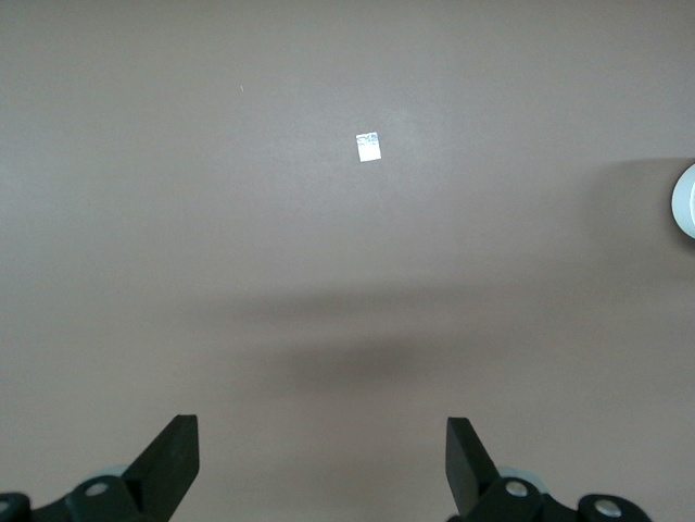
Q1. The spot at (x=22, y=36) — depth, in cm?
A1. Approximately 47.7cm.

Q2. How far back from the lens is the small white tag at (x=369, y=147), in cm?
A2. The small white tag at (x=369, y=147) sits about 48.9cm away.

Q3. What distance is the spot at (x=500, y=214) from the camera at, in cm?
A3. Roughly 49.6cm.

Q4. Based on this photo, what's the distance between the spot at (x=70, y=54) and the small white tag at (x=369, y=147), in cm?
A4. 36.0cm

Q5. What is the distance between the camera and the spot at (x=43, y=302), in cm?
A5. Depth: 51.7cm.

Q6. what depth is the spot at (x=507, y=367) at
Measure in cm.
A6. It's roughly 51.9cm from the lens.

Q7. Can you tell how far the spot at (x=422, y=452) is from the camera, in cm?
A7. The depth is 53.5cm.

